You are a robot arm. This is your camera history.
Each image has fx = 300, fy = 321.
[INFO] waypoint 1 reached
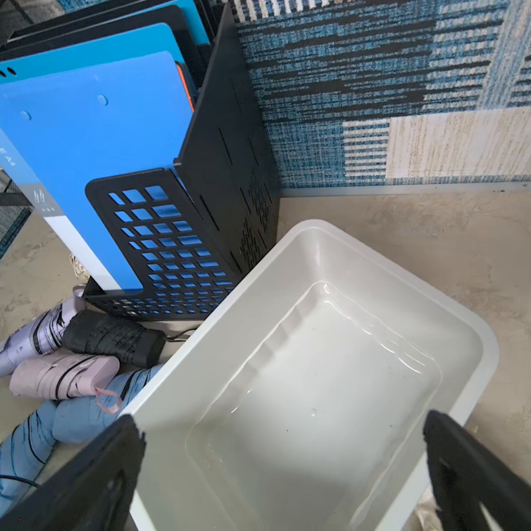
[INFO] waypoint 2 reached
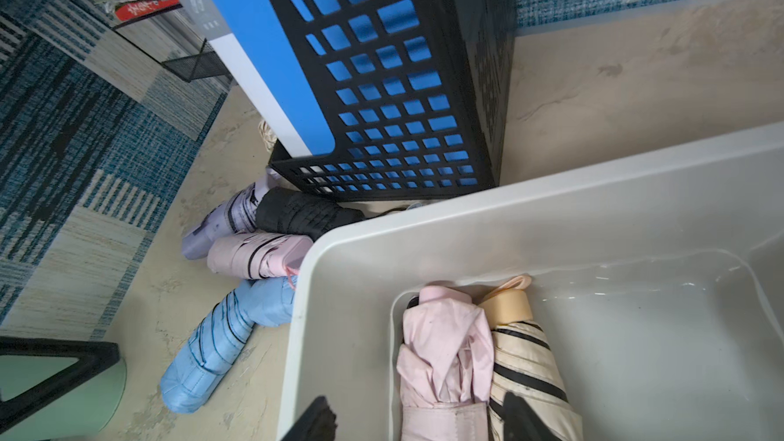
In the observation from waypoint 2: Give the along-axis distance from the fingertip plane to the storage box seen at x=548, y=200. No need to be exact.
About 9 cm along the axis.

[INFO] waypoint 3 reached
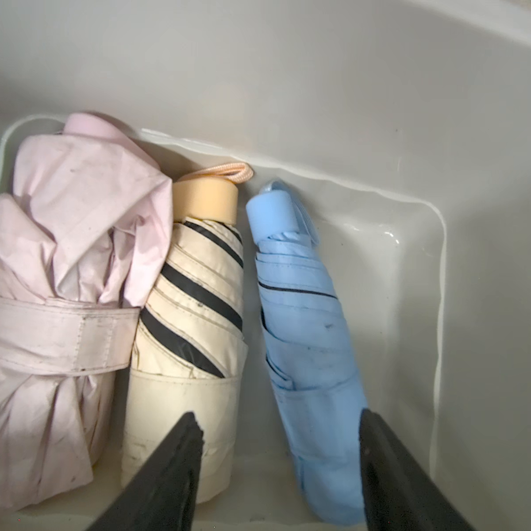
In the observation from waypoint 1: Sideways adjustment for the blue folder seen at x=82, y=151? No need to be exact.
Should be 20 cm to the left.

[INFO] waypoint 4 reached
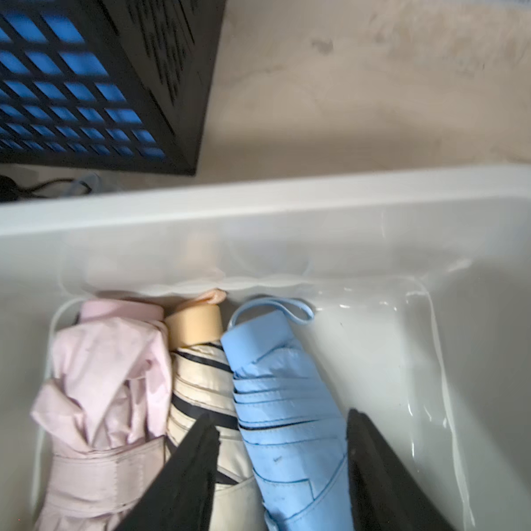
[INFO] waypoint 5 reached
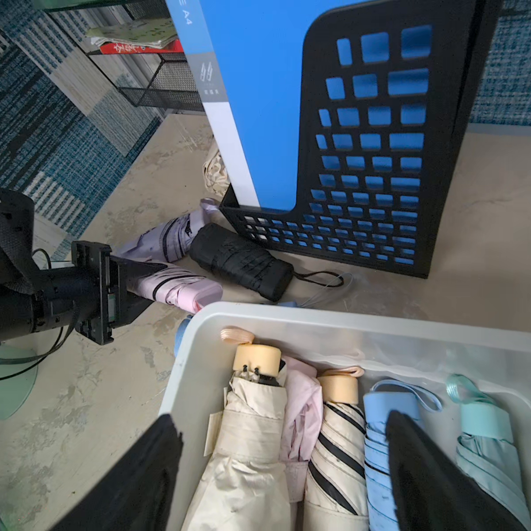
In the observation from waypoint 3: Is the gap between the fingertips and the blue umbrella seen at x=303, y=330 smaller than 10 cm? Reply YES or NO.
YES

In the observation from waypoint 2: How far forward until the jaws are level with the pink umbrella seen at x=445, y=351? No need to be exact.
I'd say 10 cm.

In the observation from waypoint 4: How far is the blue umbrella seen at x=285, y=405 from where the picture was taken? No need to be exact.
Roughly 18 cm from the viewpoint.

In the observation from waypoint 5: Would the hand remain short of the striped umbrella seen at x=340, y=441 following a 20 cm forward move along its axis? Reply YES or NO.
NO

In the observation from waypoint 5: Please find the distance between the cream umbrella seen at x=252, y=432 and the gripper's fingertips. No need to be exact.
16 cm, roughly.

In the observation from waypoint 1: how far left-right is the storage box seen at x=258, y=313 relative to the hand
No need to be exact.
It comes to 3 cm to the left.

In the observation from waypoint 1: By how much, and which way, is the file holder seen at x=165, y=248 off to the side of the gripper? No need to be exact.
Should be 12 cm to the left.

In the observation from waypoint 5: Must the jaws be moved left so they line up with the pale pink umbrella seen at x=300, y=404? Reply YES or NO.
NO

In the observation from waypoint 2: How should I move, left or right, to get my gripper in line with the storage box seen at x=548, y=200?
The storage box seen at x=548, y=200? right.

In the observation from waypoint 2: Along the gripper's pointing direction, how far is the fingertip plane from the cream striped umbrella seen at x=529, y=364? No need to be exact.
9 cm in the pointing direction.

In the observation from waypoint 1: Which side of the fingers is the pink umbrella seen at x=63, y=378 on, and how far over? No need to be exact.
Probably 30 cm to the left.

